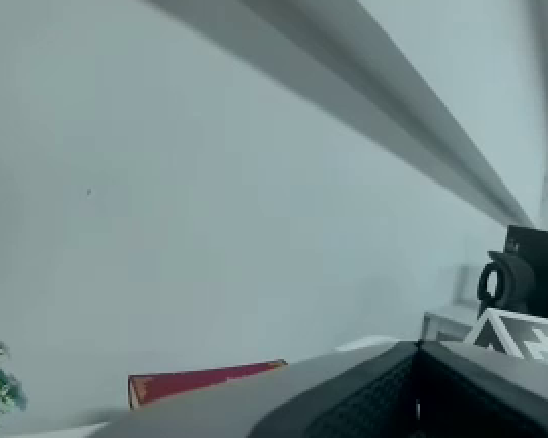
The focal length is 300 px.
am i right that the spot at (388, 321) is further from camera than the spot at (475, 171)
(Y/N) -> N
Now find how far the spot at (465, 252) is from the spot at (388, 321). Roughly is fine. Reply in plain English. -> Somewhere around 83 cm.
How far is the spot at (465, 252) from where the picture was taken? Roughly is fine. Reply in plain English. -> Approximately 151 cm.
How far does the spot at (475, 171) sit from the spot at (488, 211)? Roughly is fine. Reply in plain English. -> They're about 60 cm apart.
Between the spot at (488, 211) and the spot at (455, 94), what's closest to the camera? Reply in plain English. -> The spot at (455, 94) is nearer the lens.
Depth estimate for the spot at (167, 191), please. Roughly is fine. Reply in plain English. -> That's 55 cm.
